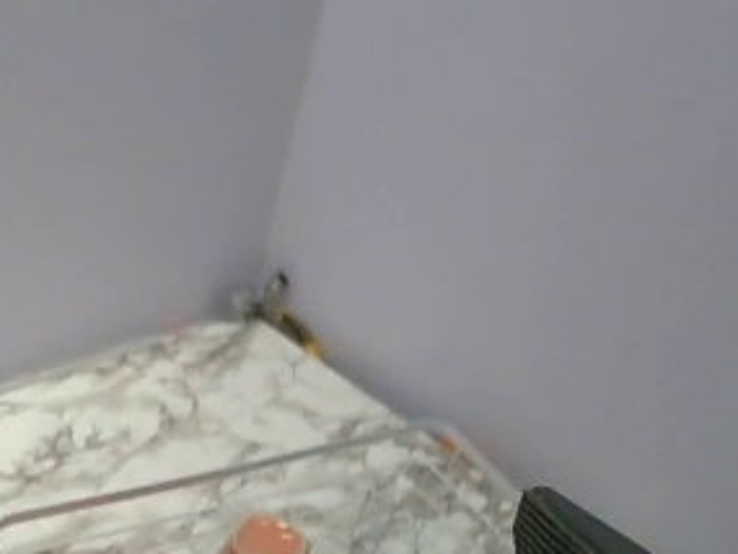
Of point <508, 436> and point <718, 244>, the camera is closer to point <718, 244>.
Of point <692, 343> and point <366, 198>, the camera is closer to point <692, 343>.
Point <713, 387> appears at a camera distance of 35 in.
Point <552, 208> lies at roughly 38 in from the camera.
From the viewpoint of this photo, point <190, 415> is 39 in away.
A string stretched from point <508, 436> to point <552, 208> would measure 9 in.
